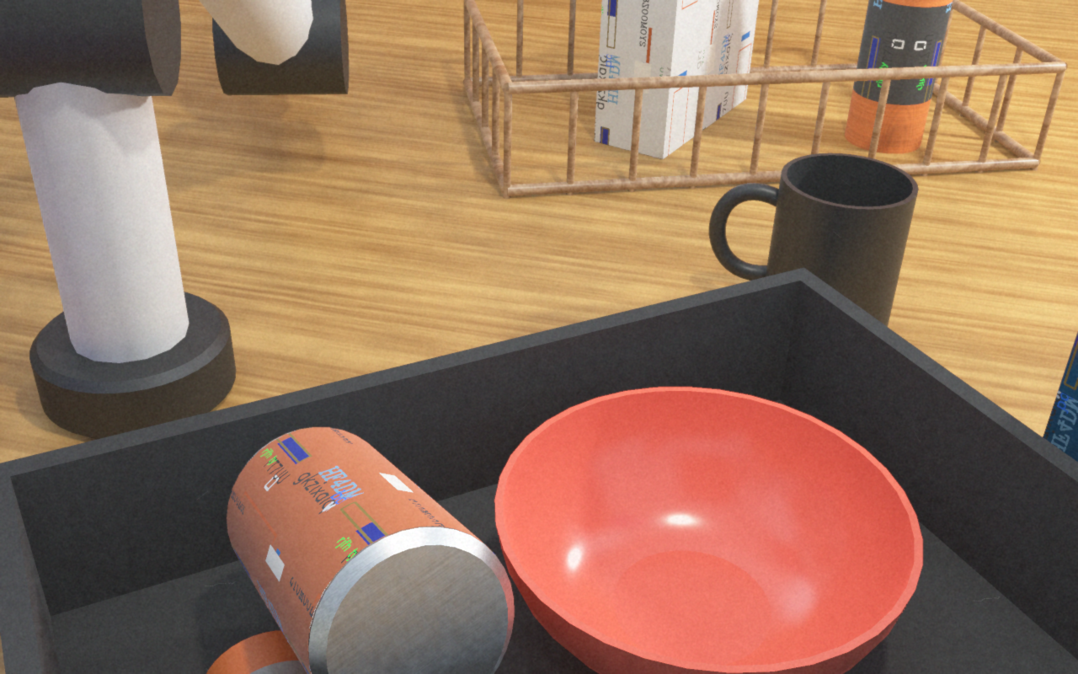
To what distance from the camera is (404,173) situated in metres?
0.828

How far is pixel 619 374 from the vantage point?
1.737 ft

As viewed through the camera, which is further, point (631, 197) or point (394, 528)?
point (631, 197)

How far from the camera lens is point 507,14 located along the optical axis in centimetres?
117.1

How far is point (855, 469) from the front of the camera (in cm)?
46.8

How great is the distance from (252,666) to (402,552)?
8.8 centimetres

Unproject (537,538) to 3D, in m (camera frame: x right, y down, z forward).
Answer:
(-0.001, 0.083, 0.462)

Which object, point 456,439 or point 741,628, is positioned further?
point 456,439

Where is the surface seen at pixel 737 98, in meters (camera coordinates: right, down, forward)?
(0.169, -0.203, 0.958)

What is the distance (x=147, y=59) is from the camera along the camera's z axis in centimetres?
46.5

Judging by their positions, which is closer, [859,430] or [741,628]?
[741,628]

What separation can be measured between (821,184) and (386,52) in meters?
0.532

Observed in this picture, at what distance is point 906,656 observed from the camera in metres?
0.446

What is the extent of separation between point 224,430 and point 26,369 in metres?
0.218

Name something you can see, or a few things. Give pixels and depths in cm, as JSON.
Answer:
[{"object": "bowl", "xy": [706, 536], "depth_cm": 49.4}, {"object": "mug", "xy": [829, 229], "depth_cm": 60.5}]

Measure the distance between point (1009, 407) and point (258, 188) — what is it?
0.513 meters

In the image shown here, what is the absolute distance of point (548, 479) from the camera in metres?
0.478

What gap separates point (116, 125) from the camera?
1.615 ft
